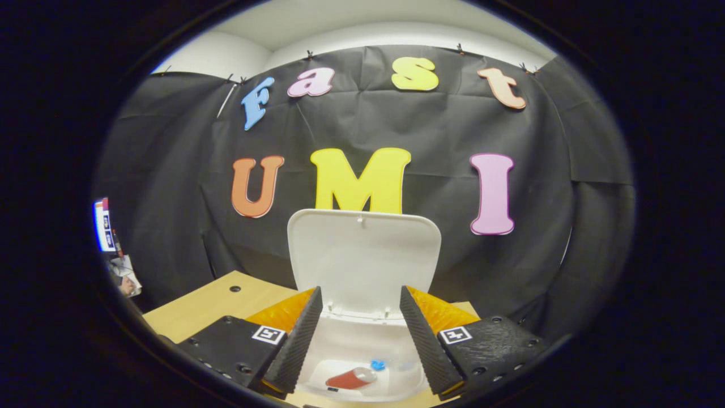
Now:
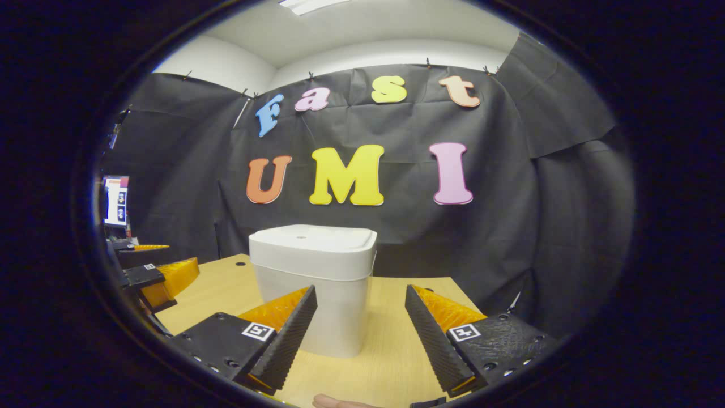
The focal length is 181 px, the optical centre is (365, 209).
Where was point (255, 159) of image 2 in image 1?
[239, 159]
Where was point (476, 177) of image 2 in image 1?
[519, 200]
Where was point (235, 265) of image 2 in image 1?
[230, 291]
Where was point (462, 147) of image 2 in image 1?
[509, 162]
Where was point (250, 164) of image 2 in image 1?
[234, 165]
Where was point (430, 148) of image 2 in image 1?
[472, 160]
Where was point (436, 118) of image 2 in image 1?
[477, 118]
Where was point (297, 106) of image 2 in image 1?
[290, 91]
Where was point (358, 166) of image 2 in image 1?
[374, 177]
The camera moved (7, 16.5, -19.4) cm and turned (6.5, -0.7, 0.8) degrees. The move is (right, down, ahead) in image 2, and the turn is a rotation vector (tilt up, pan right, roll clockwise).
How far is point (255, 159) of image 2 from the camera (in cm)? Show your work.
Same point in image 1: (239, 159)
Lens distortion: too large to triangulate
Estimated depth ≈ 92.4 cm
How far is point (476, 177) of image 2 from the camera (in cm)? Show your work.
Same point in image 1: (519, 200)
Lens distortion: too large to triangulate
Estimated depth ≈ 65.1 cm
